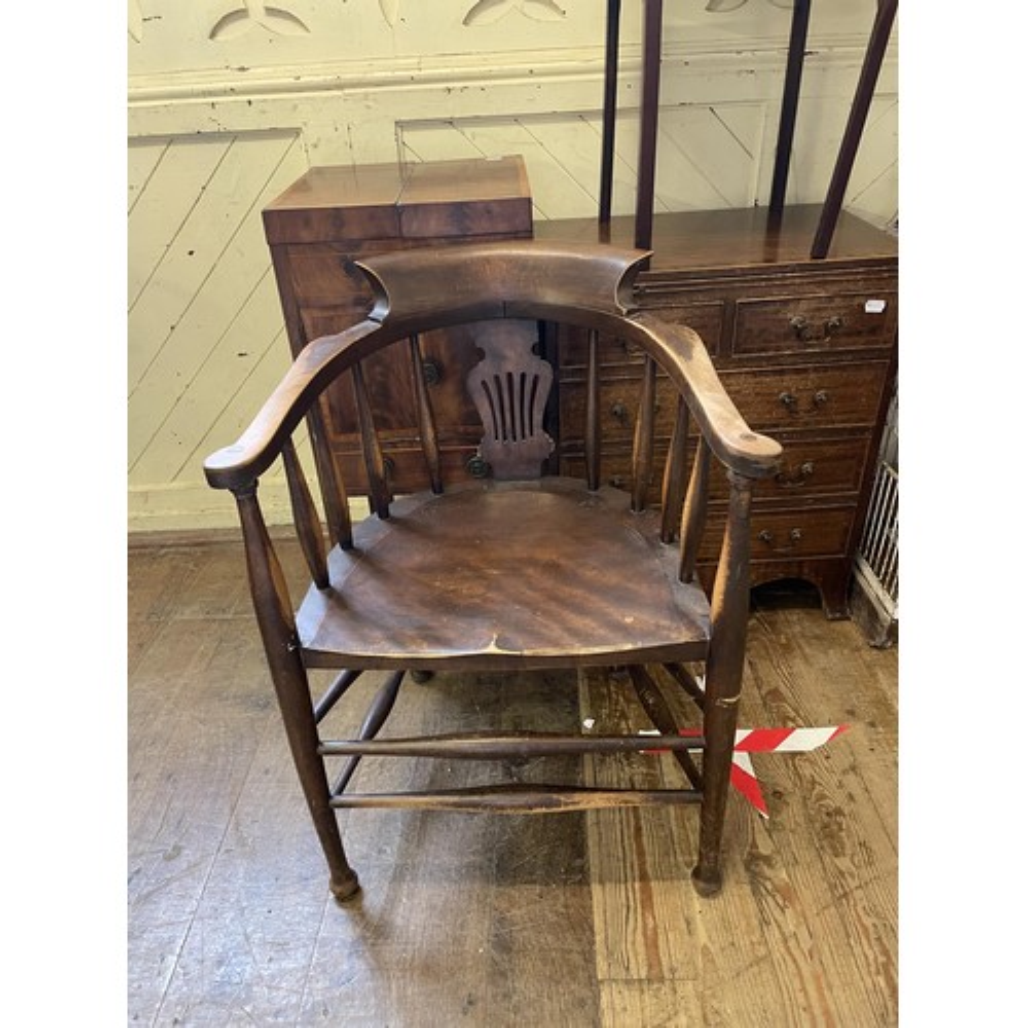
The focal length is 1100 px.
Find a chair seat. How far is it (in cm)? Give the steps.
Location: (506, 584)
Edges: (309, 593), (700, 589)
Size in the image = sqrt((700 - 309)**2 + (593 - 589)**2) = 391 px
Real size ~ 51.5 cm
Depth = focal length * real size / size in the image = 1100 * 51.5 / 391 = 144.9 cm
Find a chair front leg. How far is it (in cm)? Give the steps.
Location: (722, 679)
Edges: (706, 893), (743, 478)
Size in the image = sqrt((743 - 706)**2 + (893 - 478)**2) = 417 px
Real size ~ 51.1 cm
Depth = focal length * real size / size in the image = 1100 * 51.1 / 417 = 134.8 cm
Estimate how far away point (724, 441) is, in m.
1.234
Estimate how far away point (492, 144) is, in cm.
197.2
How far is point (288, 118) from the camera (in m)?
1.951
